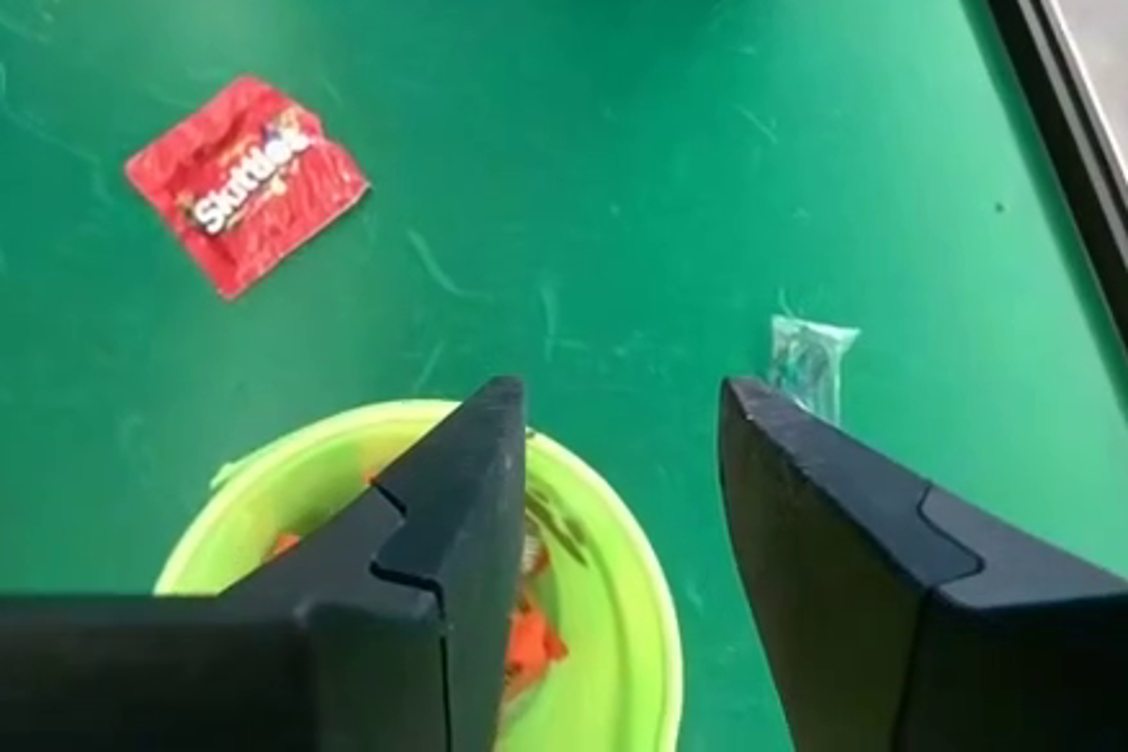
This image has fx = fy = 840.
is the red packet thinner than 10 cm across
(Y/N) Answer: Y
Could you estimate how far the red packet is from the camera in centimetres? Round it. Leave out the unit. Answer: 36
